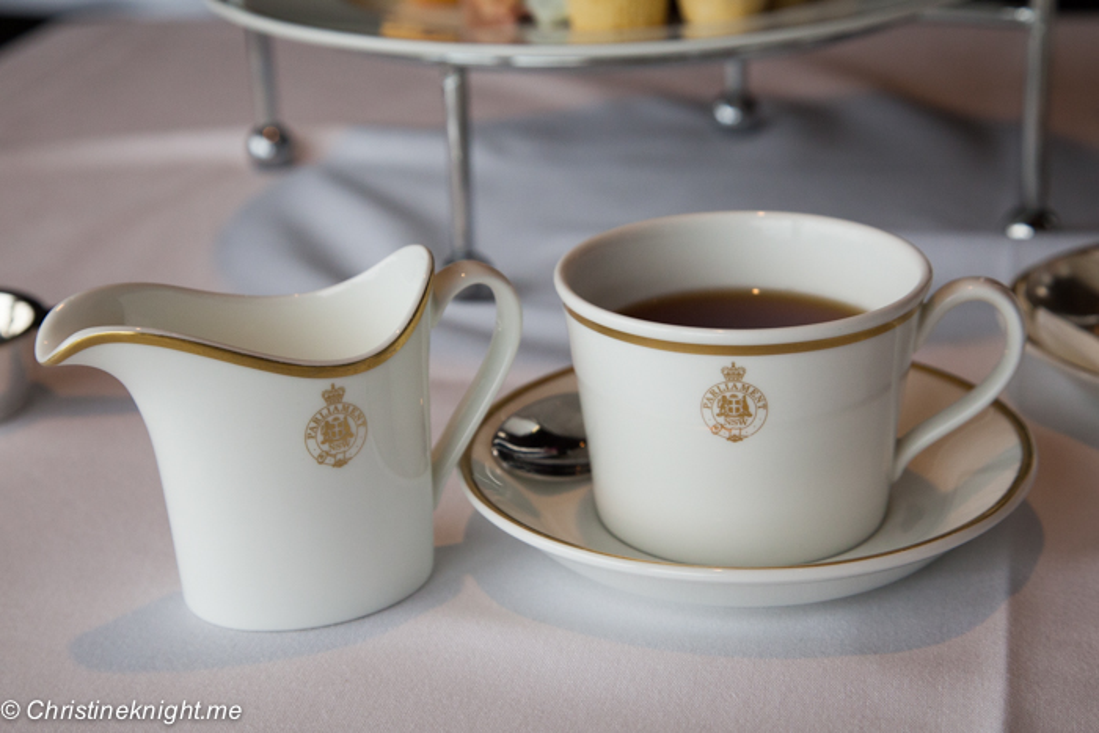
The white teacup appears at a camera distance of 38.3 cm.
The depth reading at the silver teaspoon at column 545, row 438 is 45.5 cm.
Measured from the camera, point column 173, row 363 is 37.4 cm away.
